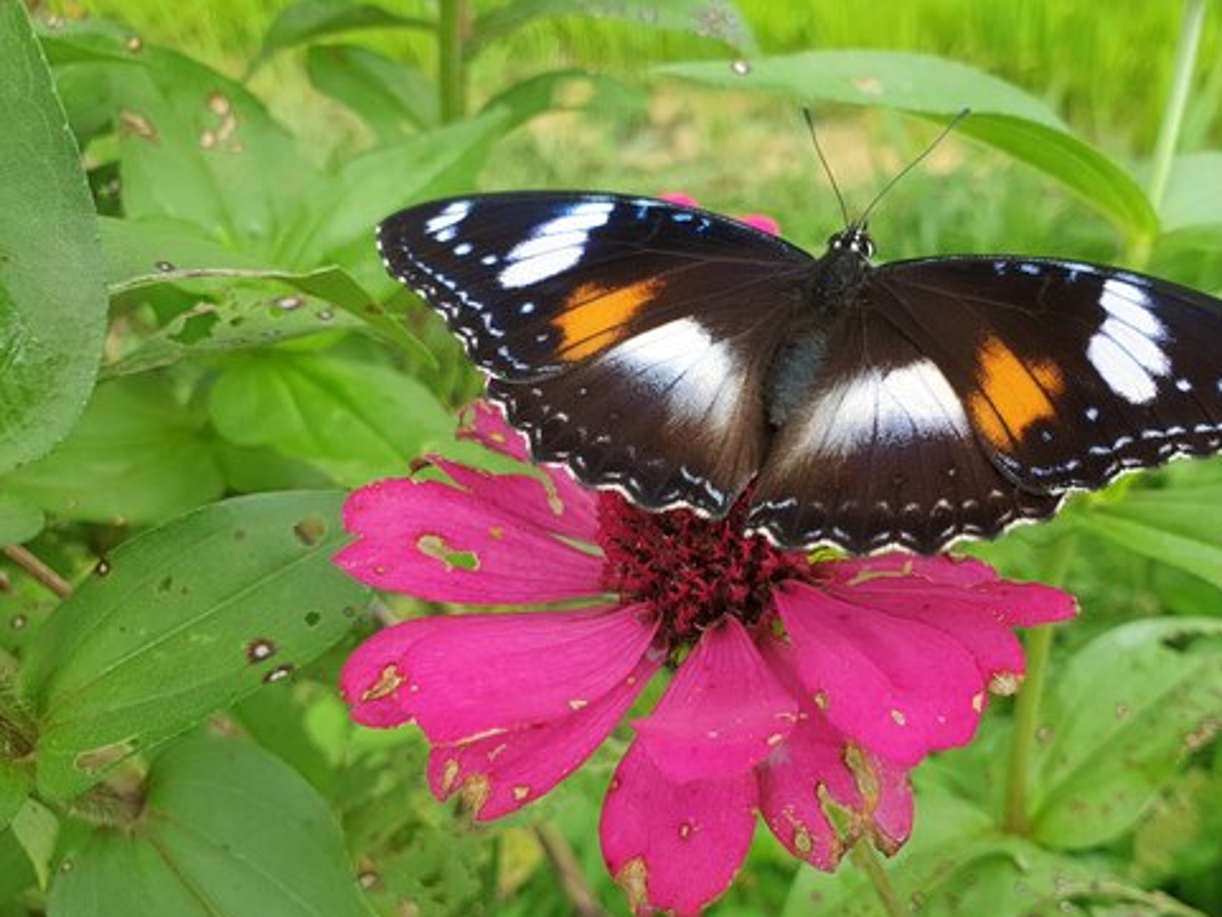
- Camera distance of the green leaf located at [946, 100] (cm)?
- It's roughly 19.3 centimetres from the lens.
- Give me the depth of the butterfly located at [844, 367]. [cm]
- I'd estimate 19.7 centimetres.
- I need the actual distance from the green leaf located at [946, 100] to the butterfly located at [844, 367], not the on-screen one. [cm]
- Just about 2.4 centimetres.
